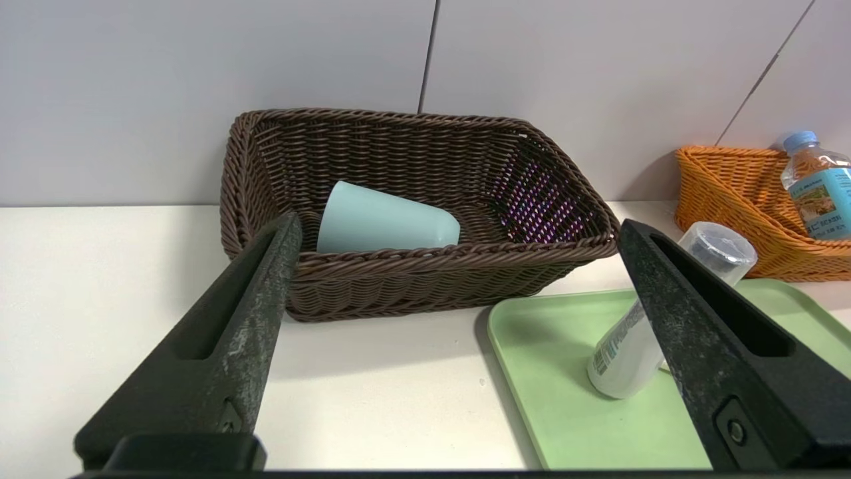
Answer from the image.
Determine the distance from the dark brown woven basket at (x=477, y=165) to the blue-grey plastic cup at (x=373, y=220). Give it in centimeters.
17.9
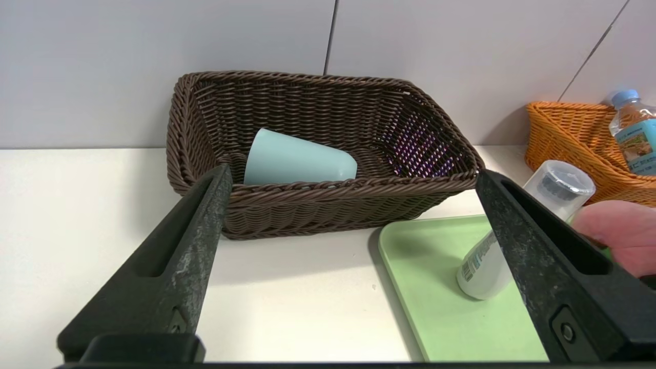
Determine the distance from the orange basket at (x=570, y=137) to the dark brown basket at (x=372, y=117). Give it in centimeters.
26.7
